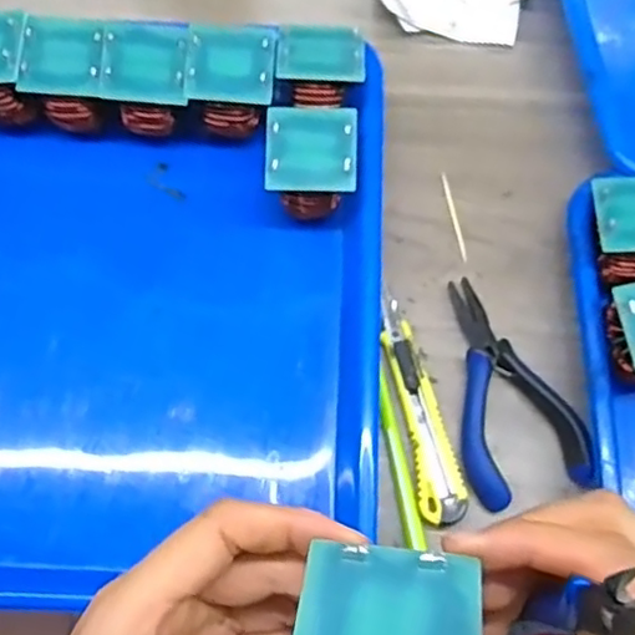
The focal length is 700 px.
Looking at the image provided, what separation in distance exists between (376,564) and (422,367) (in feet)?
0.713

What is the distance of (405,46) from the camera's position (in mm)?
478

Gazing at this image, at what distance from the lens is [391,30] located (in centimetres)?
48.3

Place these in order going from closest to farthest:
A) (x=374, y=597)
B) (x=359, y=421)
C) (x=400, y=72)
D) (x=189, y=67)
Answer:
1. (x=374, y=597)
2. (x=359, y=421)
3. (x=189, y=67)
4. (x=400, y=72)

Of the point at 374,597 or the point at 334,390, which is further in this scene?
the point at 334,390

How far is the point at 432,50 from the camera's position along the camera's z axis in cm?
47.8

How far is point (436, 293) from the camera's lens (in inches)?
16.29

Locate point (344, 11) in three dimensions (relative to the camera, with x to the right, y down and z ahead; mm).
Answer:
(16, -190, 490)

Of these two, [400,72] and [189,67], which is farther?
[400,72]

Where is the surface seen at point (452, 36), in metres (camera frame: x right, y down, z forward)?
(0.084, -0.172, 0.484)

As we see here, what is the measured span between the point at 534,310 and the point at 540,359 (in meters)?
0.030

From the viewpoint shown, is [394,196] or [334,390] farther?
[394,196]

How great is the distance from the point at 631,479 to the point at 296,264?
21.8cm

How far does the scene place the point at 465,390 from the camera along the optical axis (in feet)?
1.269

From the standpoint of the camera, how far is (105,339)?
1.309ft

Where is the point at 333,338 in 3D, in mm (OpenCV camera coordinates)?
(8, 13, 399)

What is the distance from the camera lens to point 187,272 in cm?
41.7

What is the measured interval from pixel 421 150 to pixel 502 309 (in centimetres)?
11.0

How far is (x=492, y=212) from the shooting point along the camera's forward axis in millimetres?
431

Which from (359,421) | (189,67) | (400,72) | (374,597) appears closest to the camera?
(374,597)

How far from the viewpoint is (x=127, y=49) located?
40.8 centimetres

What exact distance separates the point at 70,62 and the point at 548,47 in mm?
287

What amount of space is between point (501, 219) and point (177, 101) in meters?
0.194
